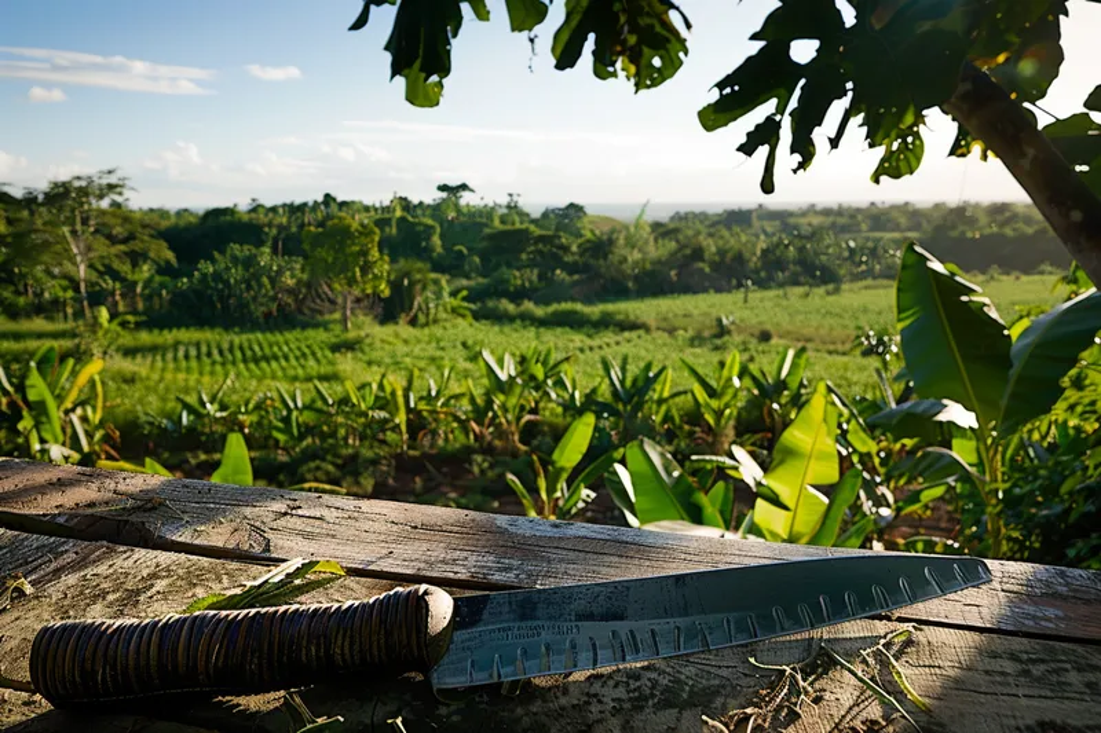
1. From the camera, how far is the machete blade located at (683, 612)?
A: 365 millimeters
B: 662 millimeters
A
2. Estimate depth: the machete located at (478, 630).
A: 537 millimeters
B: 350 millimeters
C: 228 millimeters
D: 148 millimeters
B
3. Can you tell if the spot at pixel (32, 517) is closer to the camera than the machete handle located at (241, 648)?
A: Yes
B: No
B
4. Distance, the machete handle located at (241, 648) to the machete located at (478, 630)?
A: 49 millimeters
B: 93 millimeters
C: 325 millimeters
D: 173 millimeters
B
